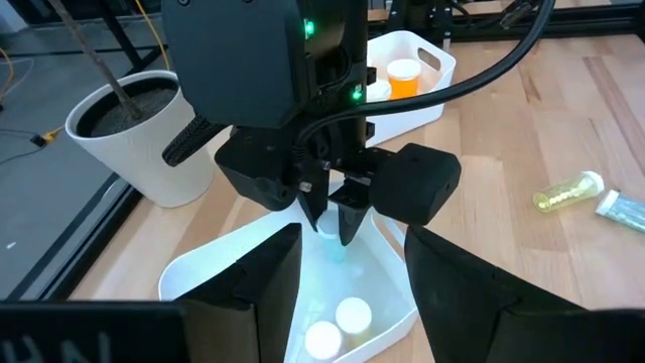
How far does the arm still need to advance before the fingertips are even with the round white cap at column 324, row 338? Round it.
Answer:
9 cm.
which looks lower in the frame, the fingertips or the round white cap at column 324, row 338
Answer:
The round white cap at column 324, row 338.
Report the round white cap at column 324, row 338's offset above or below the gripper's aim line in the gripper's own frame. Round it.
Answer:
Down: 13 cm.
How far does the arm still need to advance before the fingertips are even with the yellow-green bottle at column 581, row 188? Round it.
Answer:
22 cm.
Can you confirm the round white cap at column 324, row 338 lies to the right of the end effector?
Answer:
No.
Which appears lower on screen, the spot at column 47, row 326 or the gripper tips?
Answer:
The spot at column 47, row 326.
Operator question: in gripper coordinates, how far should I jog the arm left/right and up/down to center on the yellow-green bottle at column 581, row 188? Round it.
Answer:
Right: 26 cm; down: 6 cm.
